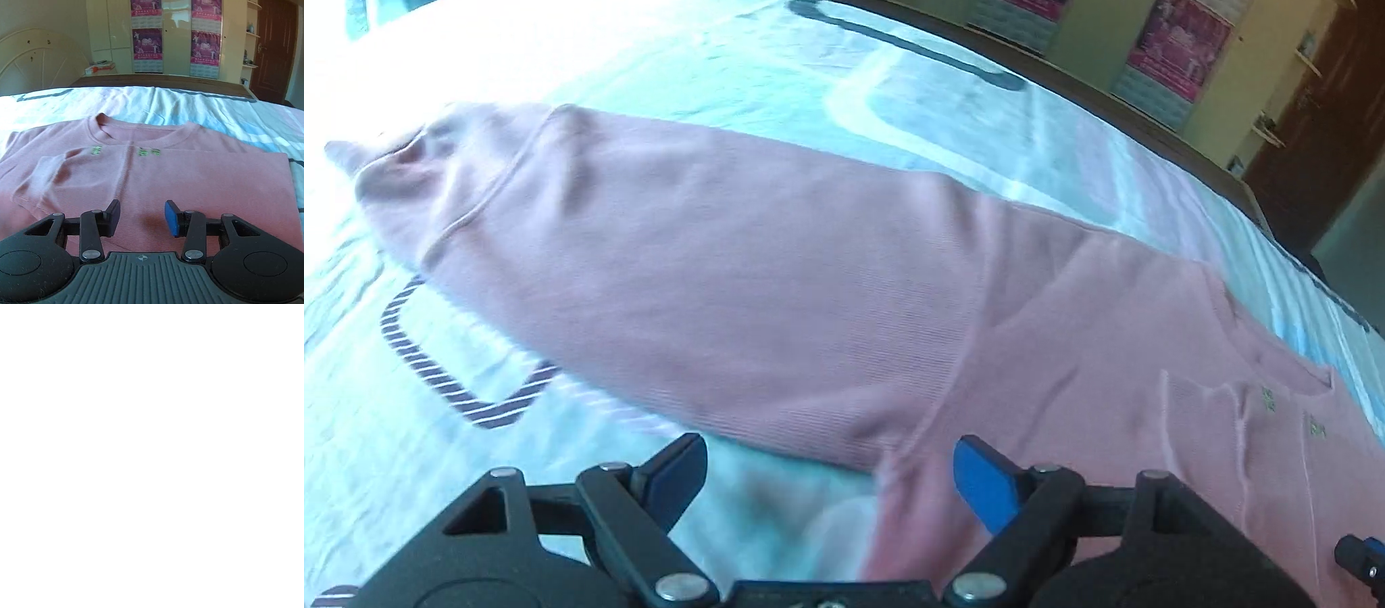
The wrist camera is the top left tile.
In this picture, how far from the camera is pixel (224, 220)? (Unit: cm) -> 8.0 cm
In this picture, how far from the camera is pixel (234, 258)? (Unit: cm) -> 5.0 cm
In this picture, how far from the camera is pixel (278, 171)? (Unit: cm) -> 20.5 cm
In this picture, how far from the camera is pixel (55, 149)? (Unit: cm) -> 25.8 cm
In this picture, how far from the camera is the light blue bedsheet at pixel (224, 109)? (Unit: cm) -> 35.8 cm
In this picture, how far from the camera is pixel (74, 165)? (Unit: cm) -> 21.8 cm
